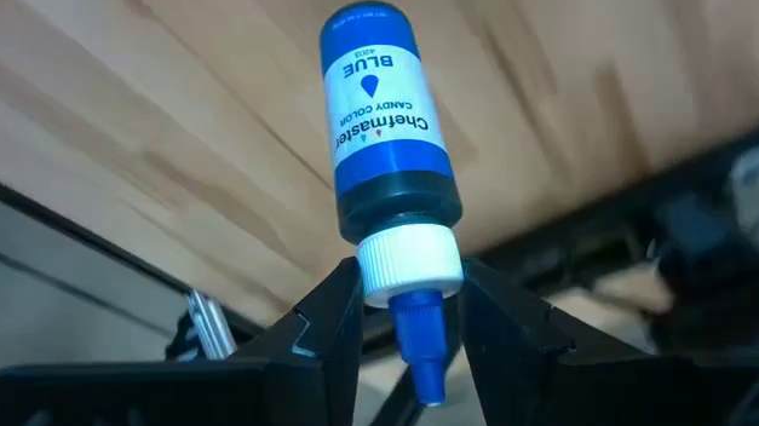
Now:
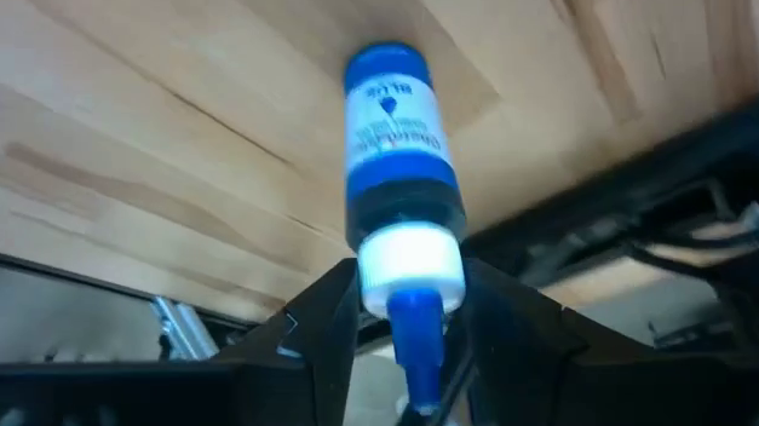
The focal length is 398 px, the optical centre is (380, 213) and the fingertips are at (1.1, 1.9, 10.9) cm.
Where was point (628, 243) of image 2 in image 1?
[571, 276]
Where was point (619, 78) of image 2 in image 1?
[553, 142]
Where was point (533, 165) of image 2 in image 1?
[499, 209]
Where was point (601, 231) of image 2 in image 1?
[548, 264]
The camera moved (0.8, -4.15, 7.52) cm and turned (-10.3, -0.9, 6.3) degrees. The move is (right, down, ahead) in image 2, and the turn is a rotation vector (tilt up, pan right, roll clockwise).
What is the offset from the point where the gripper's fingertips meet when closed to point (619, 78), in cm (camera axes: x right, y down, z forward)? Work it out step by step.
In image 1: (553, 142)
Lens distortion: small
Without the rotation = (553, 142) rotated by (10.3, 0.9, -6.3) degrees = (557, 44)
Disparity in x = 557 - 619 = -62 px
Pixels from centre = 557 - 380 = 177 px
Depth = (focal length * move right - pixels from centre * move ahead) / disparity = (398 * 0.8 - 177 * 7.52) / (-62) = (318.4 - 1331.04) / (-62) = -1012.64 / (-62) = 16.3 cm
Right of the camera = (x - centre x) * depth / focal length = (619 - 380) * 16.3 / 398 = 9.8 cm
Down from the camera = (y - centre y) * depth / focal length = (78 - 213) * 16.3 / 398 = -5.5 cm
From the fingertips = (right, down, depth) - fingertips = (9.8, -5.5, 16.3) - (1.1, 1.9, 10.9) = (8.7, -7.4, 5.4) cm
If I closed now, would that point be between the fingertips? no
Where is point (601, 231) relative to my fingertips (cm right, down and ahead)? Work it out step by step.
In image 1: (548, 264)
Lens distortion: small
Without the rotation = (548, 264) rotated by (10.3, 0.9, -6.3) degrees = (556, 173)
Disparity in y = 173 - 231 = -58 px
Pixels from centre = 173 - 213 = -40 px
Depth = (focal length * move down - pixels from centre * move ahead) / disparity = (398 * (-4.15) - (-40) * 7.52) / (-58) = (-1651.7 - (-300.8)) / (-58) = -1350.9 / (-58) = 23.3 cm
Right of the camera = (x - centre x) * depth / focal length = (601 - 380) * 23.3 / 398 = 12.9 cm
Down from the camera = (y - centre y) * depth / focal length = (231 - 213) * 23.3 / 398 = 1.1 cm
From the fingertips = (right, down, depth) - fingertips = (12.9, 1.1, 23.3) - (1.1, 1.9, 10.9) = (11.8, -0.8, 12.4) cm
If I closed now, would that point be between the fingertips? no
